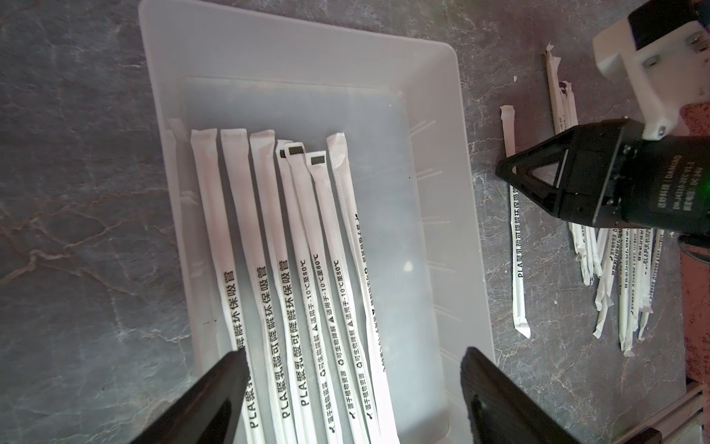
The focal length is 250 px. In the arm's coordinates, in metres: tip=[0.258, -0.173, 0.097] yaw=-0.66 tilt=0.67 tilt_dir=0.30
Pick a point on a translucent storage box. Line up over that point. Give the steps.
Translucent storage box: pixel (255, 71)
Where the gripper would land: (302, 306)
Gap right in the image ≈ -0.034 m
Gap up in the image ≈ 0.147 m
Image right, in the arm's axes = (cos(yaw), sin(yaw)) = (cos(-0.66), sin(-0.66)) = (0.790, -0.613)
Image up, in the arm's axes = (-sin(yaw), cos(yaw)) = (0.613, 0.790)
Move = gap right × image right + gap up × image up = -0.034 × (0.790, -0.613) + 0.147 × (0.613, 0.790) = (0.063, 0.137) m
Goal = tip + move = (0.258, -0.173) + (0.063, 0.137) = (0.321, -0.036) m
Length of the move = √(0.063² + 0.137²) = 0.151 m
Lined up already (within 0.02 m)? 0.151 ≥ 0.02, so no
